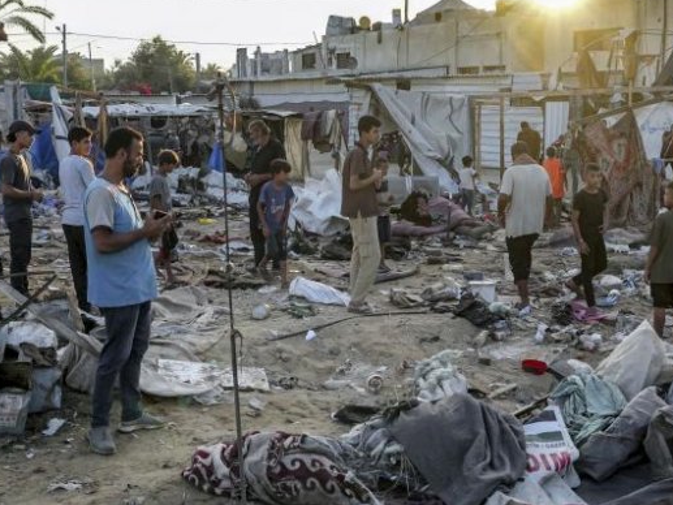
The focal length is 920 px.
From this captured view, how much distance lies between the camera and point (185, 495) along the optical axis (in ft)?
15.5

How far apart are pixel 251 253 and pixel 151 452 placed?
7905mm

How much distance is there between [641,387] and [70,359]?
3723mm

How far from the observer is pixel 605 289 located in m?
10.3

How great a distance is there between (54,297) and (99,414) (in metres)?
1.65

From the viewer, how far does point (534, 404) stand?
5.99 meters

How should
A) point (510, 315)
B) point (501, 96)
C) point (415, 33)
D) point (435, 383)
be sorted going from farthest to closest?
point (415, 33)
point (501, 96)
point (510, 315)
point (435, 383)

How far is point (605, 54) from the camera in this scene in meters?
27.7

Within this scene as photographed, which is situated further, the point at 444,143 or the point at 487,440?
the point at 444,143

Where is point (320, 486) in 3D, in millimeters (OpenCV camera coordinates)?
(-76, 1195, 4614)

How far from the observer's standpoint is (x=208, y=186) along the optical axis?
19776 mm

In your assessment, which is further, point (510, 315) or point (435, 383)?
point (510, 315)

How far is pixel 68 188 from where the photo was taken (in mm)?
7219

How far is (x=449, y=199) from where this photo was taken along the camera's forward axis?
16258 millimetres

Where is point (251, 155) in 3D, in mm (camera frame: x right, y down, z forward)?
(-1024, -1181, 11537)

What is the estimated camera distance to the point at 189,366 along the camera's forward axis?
6775mm

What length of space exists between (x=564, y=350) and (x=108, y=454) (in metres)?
4.24

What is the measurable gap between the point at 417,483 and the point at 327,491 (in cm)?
57

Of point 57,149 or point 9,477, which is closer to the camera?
point 9,477

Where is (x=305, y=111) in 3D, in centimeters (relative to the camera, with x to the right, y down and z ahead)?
(-65, -307, 2048)

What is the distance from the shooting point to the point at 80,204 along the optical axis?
725 cm

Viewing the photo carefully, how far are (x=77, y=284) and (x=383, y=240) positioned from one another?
4.88m

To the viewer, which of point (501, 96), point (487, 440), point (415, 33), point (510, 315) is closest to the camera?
point (487, 440)
